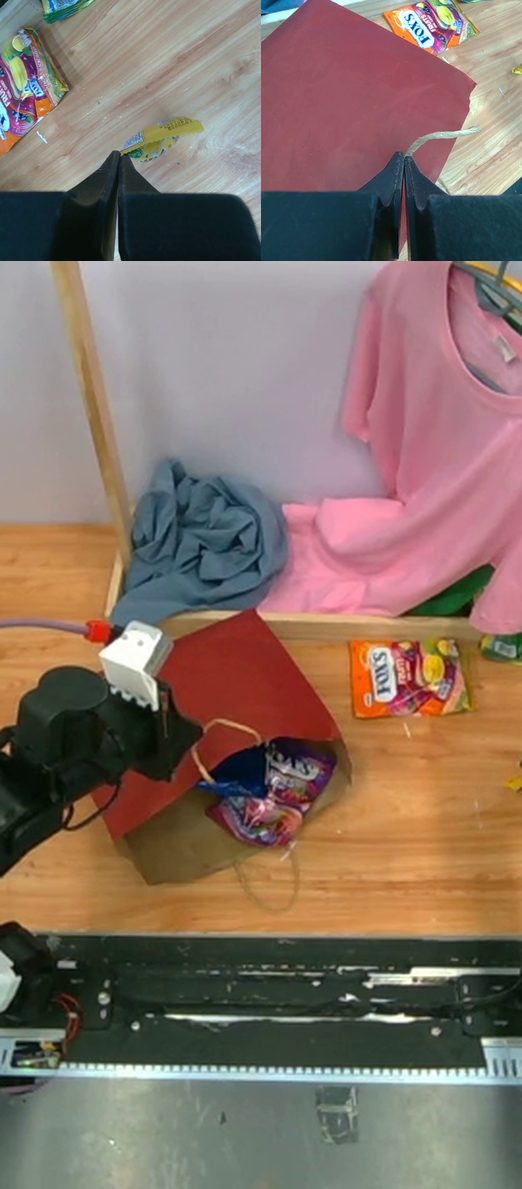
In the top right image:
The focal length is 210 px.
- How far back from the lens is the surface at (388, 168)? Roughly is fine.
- 11 cm
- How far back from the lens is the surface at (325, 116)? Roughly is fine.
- 21 cm
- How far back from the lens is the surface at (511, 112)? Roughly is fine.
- 46 cm
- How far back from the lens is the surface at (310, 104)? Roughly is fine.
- 21 cm
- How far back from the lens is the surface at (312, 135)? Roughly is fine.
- 20 cm
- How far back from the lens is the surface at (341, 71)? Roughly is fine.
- 23 cm
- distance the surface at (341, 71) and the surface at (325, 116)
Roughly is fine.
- 6 cm
